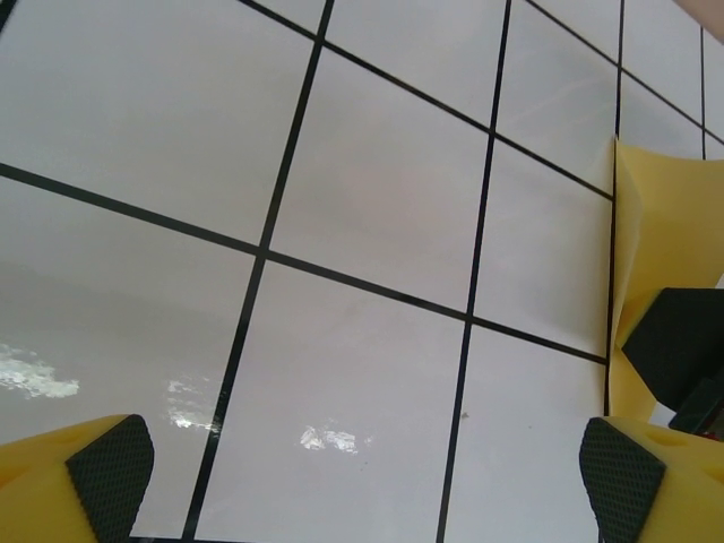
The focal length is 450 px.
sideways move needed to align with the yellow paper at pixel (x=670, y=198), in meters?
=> Right 0.186 meters
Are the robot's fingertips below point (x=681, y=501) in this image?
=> No
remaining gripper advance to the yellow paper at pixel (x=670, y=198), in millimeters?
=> 194 millimeters
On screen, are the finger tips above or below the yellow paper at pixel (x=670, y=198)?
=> Below
